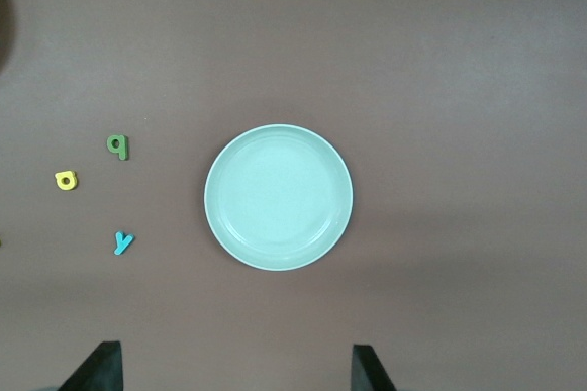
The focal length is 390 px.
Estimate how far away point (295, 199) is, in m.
0.55
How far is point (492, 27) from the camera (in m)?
0.51
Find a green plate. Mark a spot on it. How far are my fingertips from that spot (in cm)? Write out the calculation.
Where the fingertips would meet: pixel (240, 353), depth ≈ 16.4 cm
Green plate: pixel (278, 184), depth ≈ 54.1 cm
Forward = object depth − fingertip depth = 54.1 − 16.4 = 37.7 cm
Right of the fingertips ≈ 2.8 cm
Down from the fingertips ≈ -9.6 cm
Total distance = √(forward² + right² + down²) = √(37.7² + 2.8² + (-9.6)²) = 39.0 cm
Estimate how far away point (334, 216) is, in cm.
54.3
